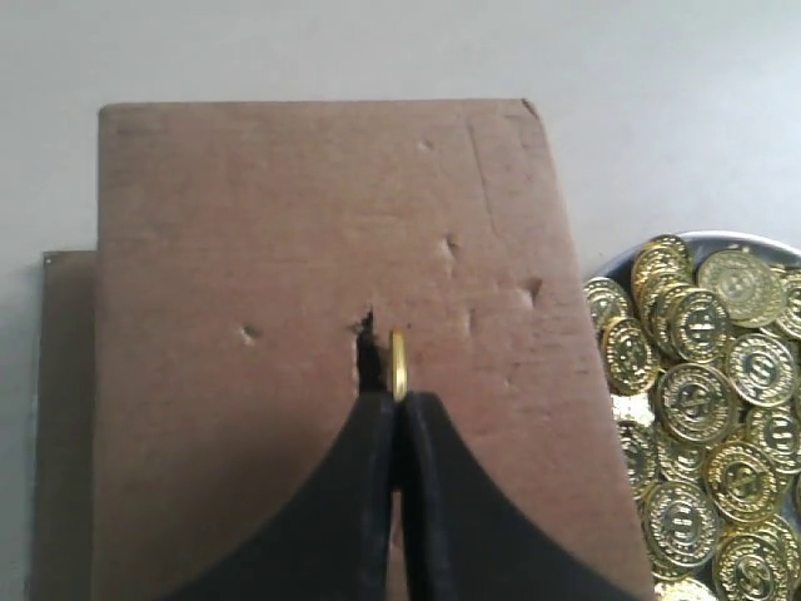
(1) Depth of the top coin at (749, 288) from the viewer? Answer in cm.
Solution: 29.6
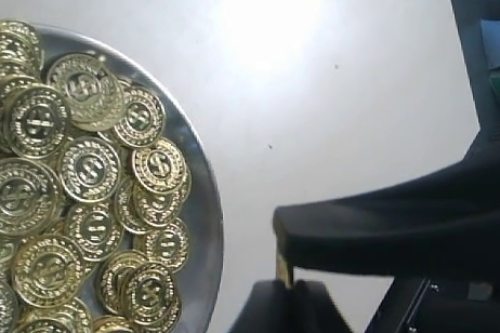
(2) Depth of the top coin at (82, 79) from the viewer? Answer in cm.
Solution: 26.5
